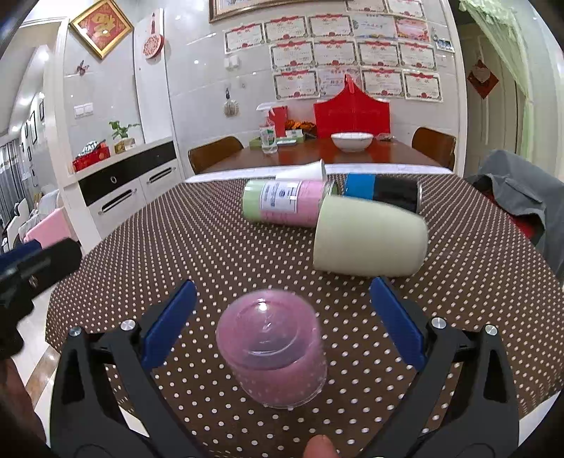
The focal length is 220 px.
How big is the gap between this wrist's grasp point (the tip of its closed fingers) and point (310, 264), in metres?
0.120

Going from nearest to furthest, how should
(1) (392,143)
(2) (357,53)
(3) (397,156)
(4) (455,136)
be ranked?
1. (3) (397,156)
2. (1) (392,143)
3. (2) (357,53)
4. (4) (455,136)

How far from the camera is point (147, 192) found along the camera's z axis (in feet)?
4.086

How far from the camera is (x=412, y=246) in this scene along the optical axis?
0.167 meters

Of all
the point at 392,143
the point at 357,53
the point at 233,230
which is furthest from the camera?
the point at 357,53

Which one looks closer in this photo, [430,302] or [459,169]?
[430,302]

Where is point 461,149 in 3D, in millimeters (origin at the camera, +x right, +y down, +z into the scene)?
(1252, -478, 1087)

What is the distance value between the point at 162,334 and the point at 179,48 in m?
1.837

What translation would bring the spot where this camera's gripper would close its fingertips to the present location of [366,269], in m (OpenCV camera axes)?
(0.075, 0.011, 0.056)

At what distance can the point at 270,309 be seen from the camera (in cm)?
10.9

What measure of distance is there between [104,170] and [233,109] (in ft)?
2.985

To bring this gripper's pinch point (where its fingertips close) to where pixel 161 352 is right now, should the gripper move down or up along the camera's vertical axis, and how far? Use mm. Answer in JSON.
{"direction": "down", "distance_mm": 19}

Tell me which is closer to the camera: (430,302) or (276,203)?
(430,302)

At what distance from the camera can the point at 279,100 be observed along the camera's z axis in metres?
1.233

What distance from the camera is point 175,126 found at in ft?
4.714

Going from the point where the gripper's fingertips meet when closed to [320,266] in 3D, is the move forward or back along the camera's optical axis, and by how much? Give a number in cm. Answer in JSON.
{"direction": "forward", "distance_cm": 7.1}

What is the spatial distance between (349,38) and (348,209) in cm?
136.0

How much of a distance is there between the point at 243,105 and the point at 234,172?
878mm

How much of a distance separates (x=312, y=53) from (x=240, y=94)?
54.5 centimetres

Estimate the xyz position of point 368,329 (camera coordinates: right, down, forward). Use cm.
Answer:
(7.2, 9.4, 15.6)

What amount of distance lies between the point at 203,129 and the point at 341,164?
3.948 feet

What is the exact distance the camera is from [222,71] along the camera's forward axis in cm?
118.8

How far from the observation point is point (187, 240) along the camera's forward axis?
0.321m

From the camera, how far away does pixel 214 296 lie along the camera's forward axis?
0.213 meters

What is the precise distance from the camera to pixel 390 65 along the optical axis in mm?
970

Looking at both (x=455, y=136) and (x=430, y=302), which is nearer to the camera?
(x=430, y=302)

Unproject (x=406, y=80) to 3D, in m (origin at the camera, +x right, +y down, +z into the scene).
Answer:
(0.767, -0.853, 0.987)
